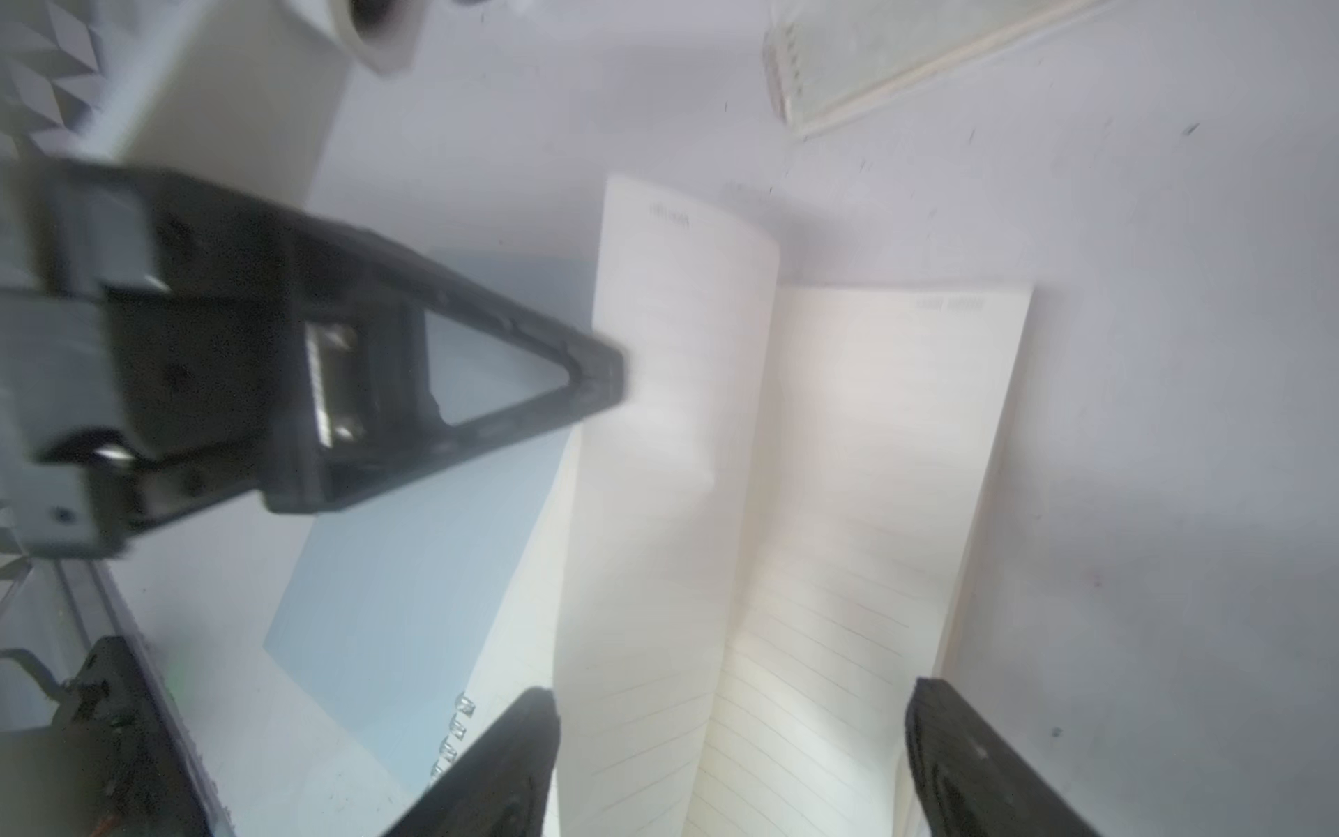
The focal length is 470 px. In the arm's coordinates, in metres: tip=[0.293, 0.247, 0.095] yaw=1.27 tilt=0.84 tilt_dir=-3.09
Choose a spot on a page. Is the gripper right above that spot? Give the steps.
Page: pixel (890, 367)
Spot straight below the gripper: (775, 652)
Gap right in the image ≈ 0.048 m
Gap up in the image ≈ 0.094 m
Image right, in the arm's axes = (cos(yaw), sin(yaw)) = (cos(1.27), sin(1.27)) = (0.296, 0.955)
Image up, in the arm's axes = (-sin(yaw), cos(yaw)) = (-0.955, 0.296)
Move = gap right · image right + gap up · image up = 0.048 · (0.296, 0.955) + 0.094 · (-0.955, 0.296) = (-0.076, 0.074) m
New position = tip + move = (0.293, 0.247) + (-0.076, 0.074) = (0.217, 0.321) m
Distance to move = √((-0.076)² + 0.074²) = 0.106 m
Lined up (within 0.02 m)? 0.106 ≥ 0.02, so no
